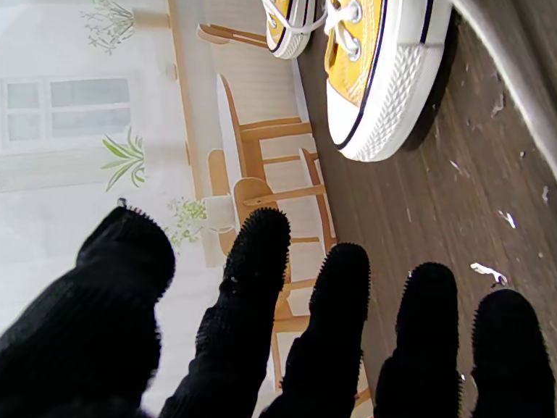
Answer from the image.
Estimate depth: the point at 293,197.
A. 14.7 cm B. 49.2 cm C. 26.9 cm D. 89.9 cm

B

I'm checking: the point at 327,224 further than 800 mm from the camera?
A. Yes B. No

B

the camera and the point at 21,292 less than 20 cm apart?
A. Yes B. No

B

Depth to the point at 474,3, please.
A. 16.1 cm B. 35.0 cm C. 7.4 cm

A

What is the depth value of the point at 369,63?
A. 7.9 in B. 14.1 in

A

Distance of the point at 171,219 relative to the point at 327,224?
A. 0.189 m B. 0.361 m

A

